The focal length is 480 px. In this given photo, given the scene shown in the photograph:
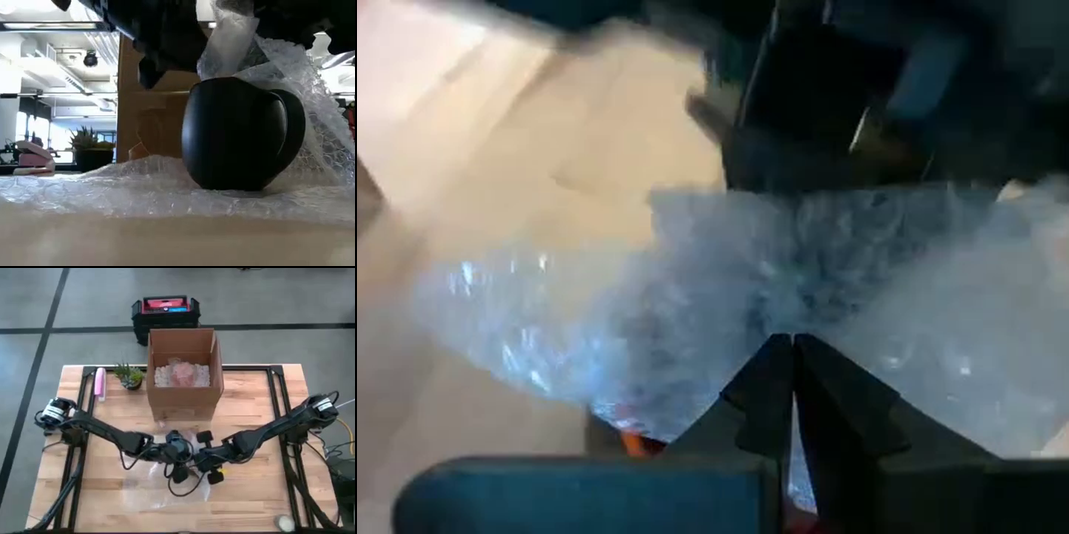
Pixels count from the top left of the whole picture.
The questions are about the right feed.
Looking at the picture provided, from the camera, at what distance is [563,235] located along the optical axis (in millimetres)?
271

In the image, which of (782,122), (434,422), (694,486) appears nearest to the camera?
(694,486)

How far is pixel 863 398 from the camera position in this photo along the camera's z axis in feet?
0.235

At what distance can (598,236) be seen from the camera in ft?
0.895

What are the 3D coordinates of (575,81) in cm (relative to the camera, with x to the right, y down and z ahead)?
(-9.5, -12.9, 34.2)

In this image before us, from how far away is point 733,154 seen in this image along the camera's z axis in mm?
93

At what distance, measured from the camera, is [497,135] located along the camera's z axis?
0.997 ft

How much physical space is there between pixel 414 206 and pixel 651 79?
178mm

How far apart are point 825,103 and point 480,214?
23.3 centimetres

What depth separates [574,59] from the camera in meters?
0.354

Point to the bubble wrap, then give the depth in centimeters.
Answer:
[782, 321], 11.7 centimeters

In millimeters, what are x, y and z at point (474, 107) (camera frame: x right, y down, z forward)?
(-150, -101, 315)

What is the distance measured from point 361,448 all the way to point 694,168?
0.715 ft

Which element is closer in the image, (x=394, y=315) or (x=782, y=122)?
(x=782, y=122)

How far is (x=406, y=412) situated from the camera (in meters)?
0.212

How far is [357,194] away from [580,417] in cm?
15.8

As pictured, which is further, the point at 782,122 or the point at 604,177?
the point at 604,177

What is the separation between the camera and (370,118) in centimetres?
29.7
